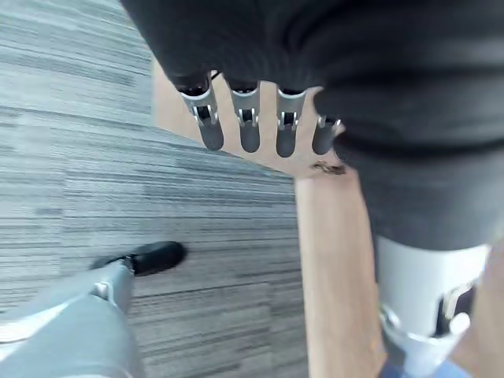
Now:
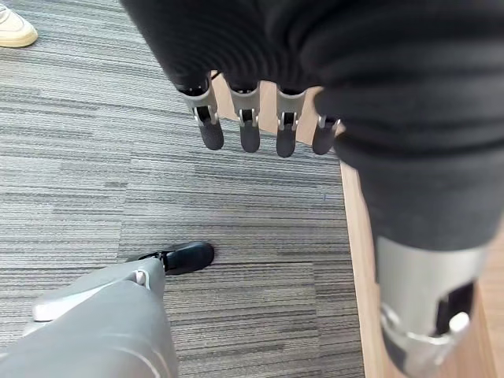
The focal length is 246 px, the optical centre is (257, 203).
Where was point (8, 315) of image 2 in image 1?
out of view
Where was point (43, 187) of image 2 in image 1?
out of view
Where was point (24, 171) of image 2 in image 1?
out of view
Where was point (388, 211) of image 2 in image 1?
on the gripper
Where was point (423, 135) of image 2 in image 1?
on the gripper
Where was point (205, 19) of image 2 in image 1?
on the gripper
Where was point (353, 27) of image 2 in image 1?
on the gripper
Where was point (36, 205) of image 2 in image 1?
out of view
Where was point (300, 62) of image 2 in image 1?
on the gripper
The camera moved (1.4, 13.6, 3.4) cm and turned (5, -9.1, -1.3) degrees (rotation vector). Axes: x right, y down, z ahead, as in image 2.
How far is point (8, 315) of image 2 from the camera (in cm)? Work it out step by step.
Same point in image 1: out of view, so can't triangulate
Estimated depth ≈ 44.6 cm
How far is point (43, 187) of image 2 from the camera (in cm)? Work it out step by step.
Same point in image 1: out of view, so can't triangulate
Estimated depth ≈ 50.9 cm
